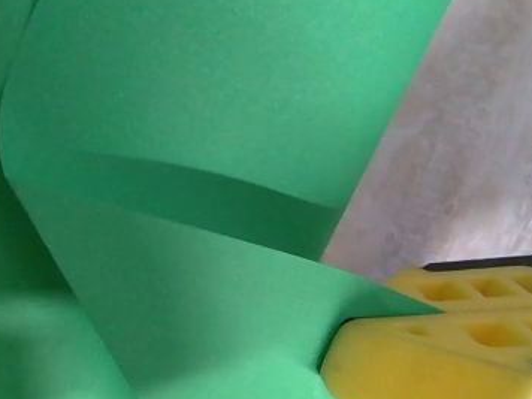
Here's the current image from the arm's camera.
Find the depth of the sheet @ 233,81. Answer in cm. 10.7 cm
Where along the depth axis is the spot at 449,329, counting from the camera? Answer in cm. 11.7 cm
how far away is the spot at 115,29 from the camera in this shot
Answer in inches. 3.3 in
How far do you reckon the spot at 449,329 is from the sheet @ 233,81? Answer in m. 0.063 m
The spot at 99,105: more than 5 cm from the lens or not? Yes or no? Yes
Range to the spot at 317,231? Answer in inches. 5.7 in
